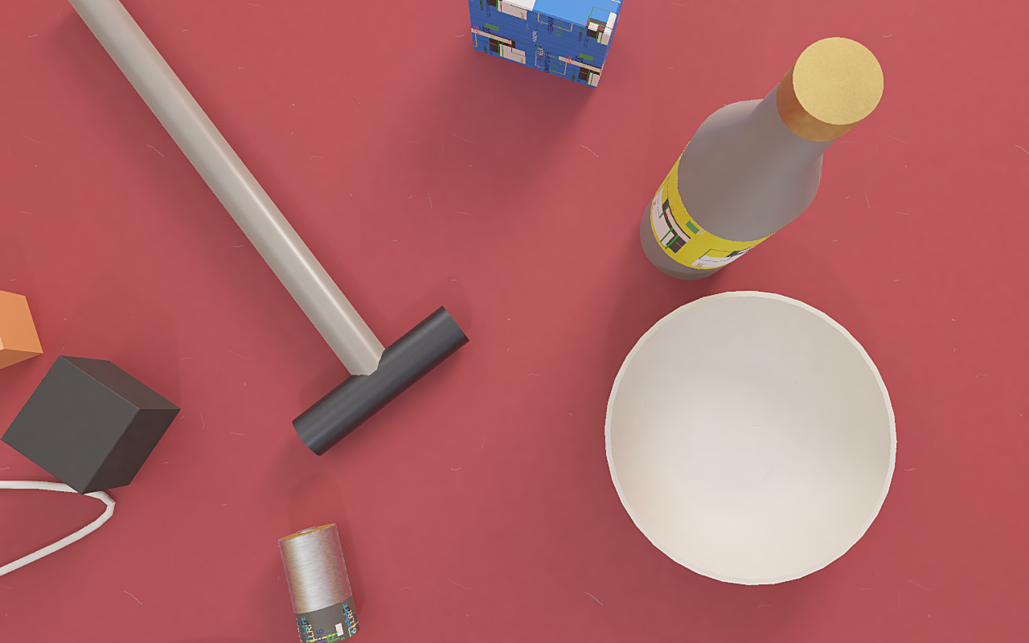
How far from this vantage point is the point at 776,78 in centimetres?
50.4

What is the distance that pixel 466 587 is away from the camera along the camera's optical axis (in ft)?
1.547

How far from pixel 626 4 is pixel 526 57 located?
3.04 inches

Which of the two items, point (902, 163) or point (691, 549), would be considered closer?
point (691, 549)

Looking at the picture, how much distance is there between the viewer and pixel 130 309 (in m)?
0.489

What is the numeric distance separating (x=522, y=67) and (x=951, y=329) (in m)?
0.310

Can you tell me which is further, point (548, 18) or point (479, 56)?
point (479, 56)

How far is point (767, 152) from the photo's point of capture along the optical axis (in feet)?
0.998

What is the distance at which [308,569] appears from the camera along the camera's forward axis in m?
0.441

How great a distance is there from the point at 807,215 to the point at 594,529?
23.2 cm

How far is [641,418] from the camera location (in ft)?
1.538

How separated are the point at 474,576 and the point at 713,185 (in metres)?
0.269

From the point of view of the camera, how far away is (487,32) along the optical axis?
0.476 m

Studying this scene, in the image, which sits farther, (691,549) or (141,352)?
(141,352)

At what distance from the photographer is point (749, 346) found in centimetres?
47.6

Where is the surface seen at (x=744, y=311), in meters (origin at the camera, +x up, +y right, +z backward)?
(0.006, 0.133, -0.461)

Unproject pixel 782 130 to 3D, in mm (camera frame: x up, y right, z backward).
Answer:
(68, 96, -286)
